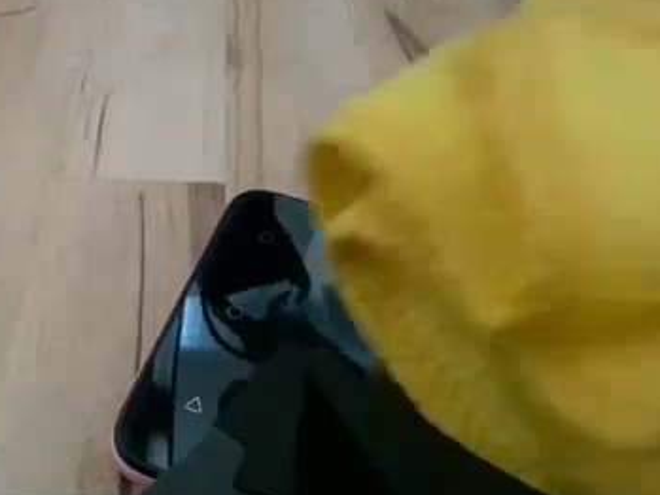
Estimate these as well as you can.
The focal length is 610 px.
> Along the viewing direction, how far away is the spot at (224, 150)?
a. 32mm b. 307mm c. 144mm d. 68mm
c. 144mm
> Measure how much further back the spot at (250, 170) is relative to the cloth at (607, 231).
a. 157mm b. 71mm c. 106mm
b. 71mm
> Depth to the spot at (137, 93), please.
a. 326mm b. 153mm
b. 153mm
